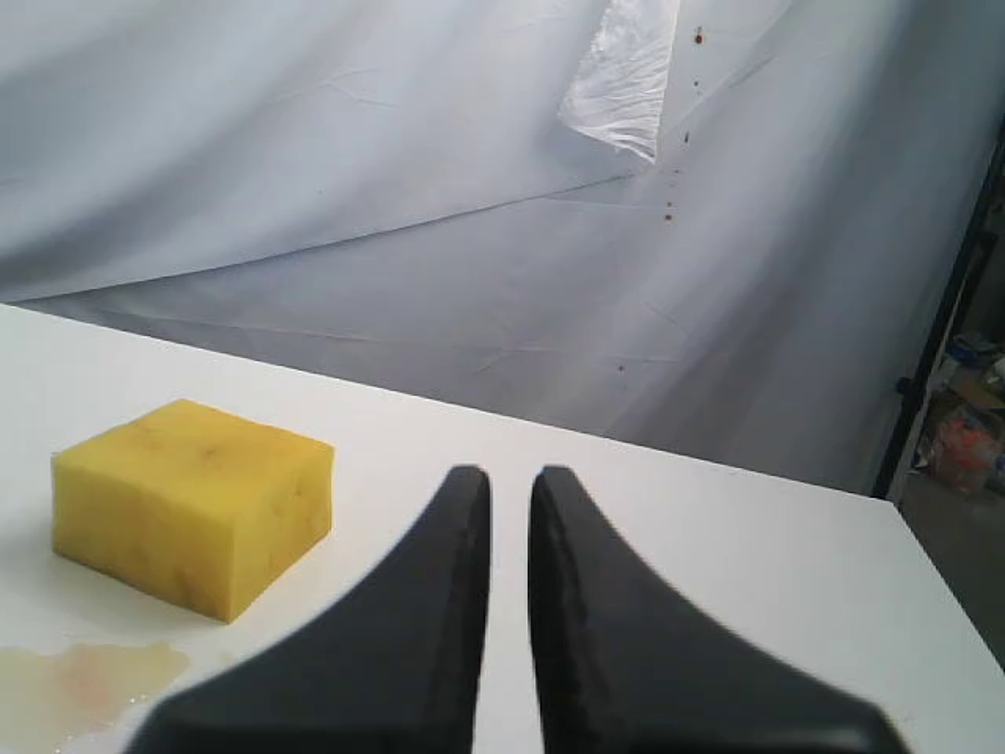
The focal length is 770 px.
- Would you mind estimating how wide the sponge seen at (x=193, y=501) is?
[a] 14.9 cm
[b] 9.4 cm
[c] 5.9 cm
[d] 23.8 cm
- a
